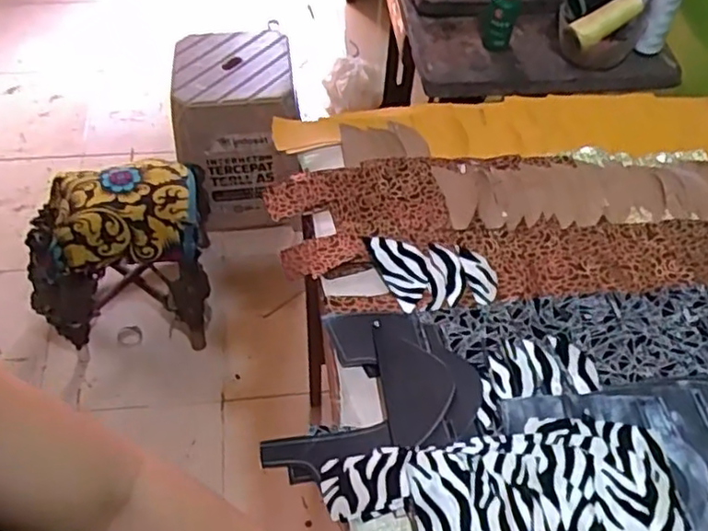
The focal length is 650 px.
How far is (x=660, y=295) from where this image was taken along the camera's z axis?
71.6 centimetres

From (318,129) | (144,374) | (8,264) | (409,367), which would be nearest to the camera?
(409,367)

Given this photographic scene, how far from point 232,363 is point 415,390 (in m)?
0.957

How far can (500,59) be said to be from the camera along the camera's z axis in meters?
1.011

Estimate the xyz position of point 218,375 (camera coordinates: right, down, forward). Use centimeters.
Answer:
(-31.7, 25.9, 150.8)

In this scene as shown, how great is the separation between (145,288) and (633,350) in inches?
47.23

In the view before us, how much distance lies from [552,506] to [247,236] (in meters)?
1.325

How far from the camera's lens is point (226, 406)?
57.92 inches

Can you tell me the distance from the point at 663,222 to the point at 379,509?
1.615ft

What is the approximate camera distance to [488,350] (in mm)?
664

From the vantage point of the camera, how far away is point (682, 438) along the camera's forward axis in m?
0.599

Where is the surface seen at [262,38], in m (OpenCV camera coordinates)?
(-0.225, -0.559, 1.628)

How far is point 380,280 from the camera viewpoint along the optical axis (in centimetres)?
73.1

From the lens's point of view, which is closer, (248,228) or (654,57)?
(654,57)

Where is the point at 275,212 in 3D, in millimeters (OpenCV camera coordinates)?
(-96, -65, 801)

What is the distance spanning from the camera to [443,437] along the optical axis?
1.961 ft

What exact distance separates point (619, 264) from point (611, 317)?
0.087 metres

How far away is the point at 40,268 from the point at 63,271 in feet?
0.472

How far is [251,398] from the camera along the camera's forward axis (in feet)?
4.829

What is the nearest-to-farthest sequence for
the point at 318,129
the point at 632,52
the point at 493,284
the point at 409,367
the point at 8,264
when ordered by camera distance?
the point at 409,367 < the point at 493,284 < the point at 318,129 < the point at 632,52 < the point at 8,264

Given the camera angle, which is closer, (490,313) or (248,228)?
(490,313)

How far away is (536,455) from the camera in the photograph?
584 millimetres

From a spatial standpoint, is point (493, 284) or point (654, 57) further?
point (654, 57)
